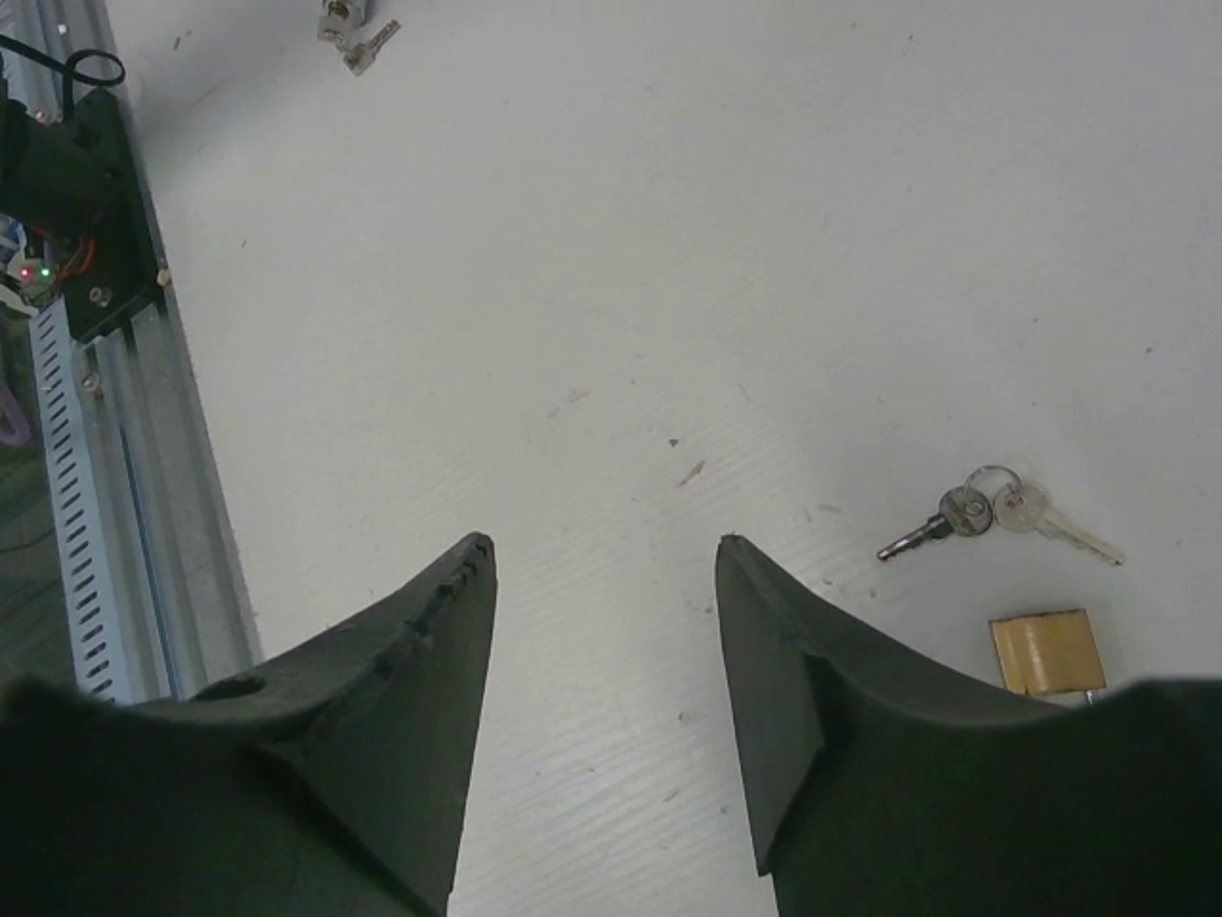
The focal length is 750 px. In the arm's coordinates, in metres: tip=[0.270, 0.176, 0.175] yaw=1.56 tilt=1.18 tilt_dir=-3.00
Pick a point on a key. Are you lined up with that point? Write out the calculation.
Key: at (1028, 511)
Where the gripper would land, going straight down: (748, 609)
Gap right in the picture ~ 0.103 m
Gap up in the picture ~ 0.032 m
Picture right, in the arm's axes = (cos(yaw), sin(yaw)) = (cos(1.56), sin(1.56)) = (0.011, 1.000)
Picture up, in the arm's axes = (-sin(yaw), cos(yaw)) = (-1.000, 0.011)
Move = gap right * picture right + gap up * picture up = 0.103 * (0.011, 1.000) + 0.032 * (-1.000, 0.011) = (-0.031, 0.103) m
New position = tip + move = (0.270, 0.176) + (-0.031, 0.103) = (0.239, 0.279) m
Length of the move = sqrt((-0.031)**2 + 0.103**2) = 0.108 m
Lined up (within 0.02 m)? 0.108 >= 0.02, so no
